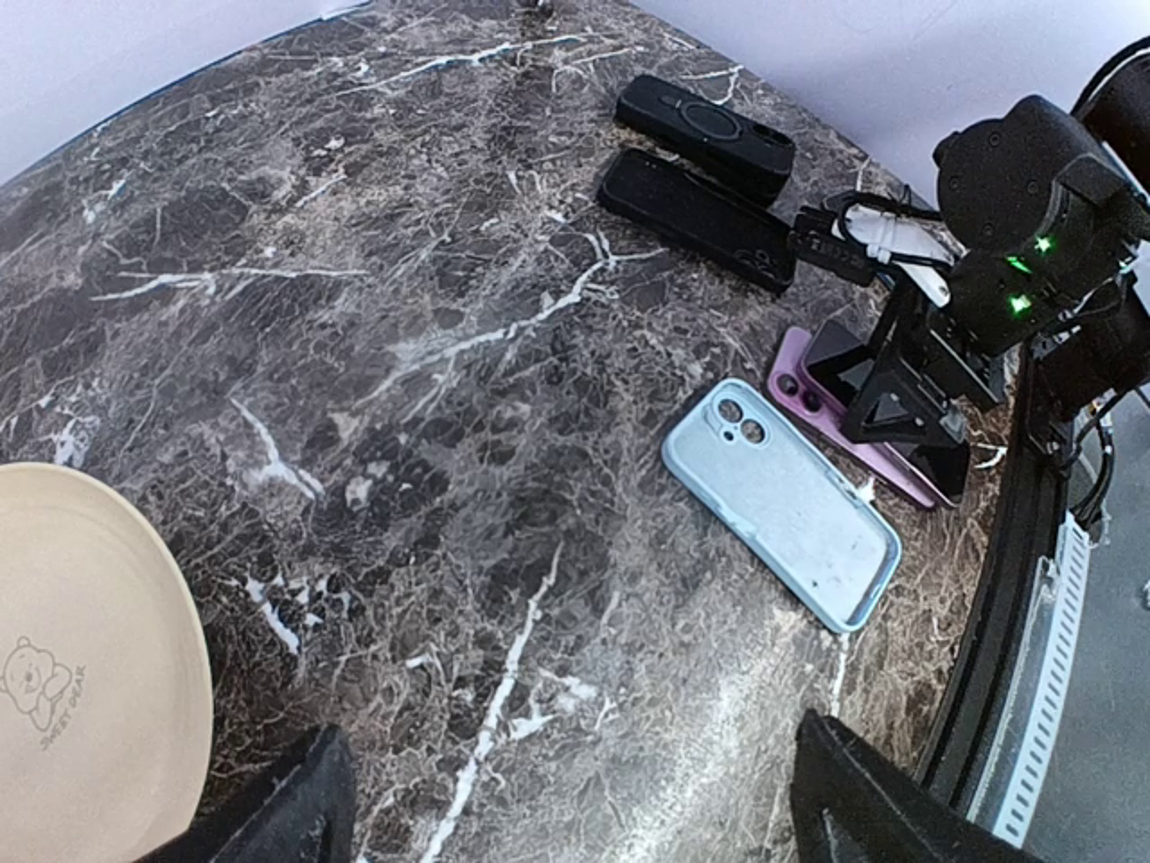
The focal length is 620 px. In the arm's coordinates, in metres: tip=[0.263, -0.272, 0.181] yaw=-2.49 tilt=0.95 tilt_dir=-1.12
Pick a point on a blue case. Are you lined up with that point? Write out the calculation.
Blue case: at (773, 489)
Spot straight below the gripper: (468, 751)
Offset right in the picture: about 0.161 m
Offset up in the picture: about 0.134 m
Picture right, in the arm's axes = (cos(yaw), sin(yaw)) = (cos(-2.49), sin(-2.49)) = (-0.795, -0.606)
Picture up, in the arm's axes = (-sin(yaw), cos(yaw)) = (0.606, -0.795)
Move = offset right * picture right + offset up * picture up = 0.161 * (-0.795, -0.606) + 0.134 * (0.606, -0.795) = (-0.047, -0.204) m
Goal = tip + move = (0.263, -0.272) + (-0.047, -0.204) = (0.216, -0.476) m
Length of the move = sqrt((-0.047)^2 + (-0.204)^2) = 0.209 m
Lined up (within 0.02 m)? 0.209 >= 0.02, so no
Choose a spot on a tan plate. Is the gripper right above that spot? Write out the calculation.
Tan plate: at (105, 675)
Spot straight below the gripper: (468, 751)
Offset right in the picture: about -0.163 m
Offset up in the picture: about 0.011 m
Picture right, in the arm's axes = (cos(yaw), sin(yaw)) = (cos(-2.49), sin(-2.49)) = (-0.795, -0.606)
Picture up, in the arm's axes = (-sin(yaw), cos(yaw)) = (0.606, -0.795)
Move = offset right * picture right + offset up * picture up = -0.163 * (-0.795, -0.606) + 0.011 * (0.606, -0.795) = (0.136, 0.090) m
Goal = tip + move = (0.263, -0.272) + (0.136, 0.090) = (0.399, -0.182) m
Length of the move = sqrt(0.136^2 + 0.090^2) = 0.163 m
Lined up (within 0.02 m)? 0.163 >= 0.02, so no
